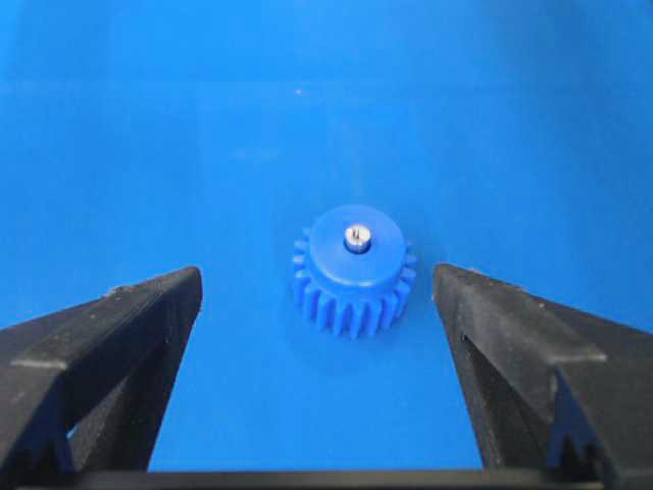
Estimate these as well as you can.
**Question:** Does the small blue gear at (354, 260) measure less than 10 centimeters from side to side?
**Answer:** Yes.

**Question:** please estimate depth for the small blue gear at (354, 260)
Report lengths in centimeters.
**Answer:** Maybe 32.5 centimeters.

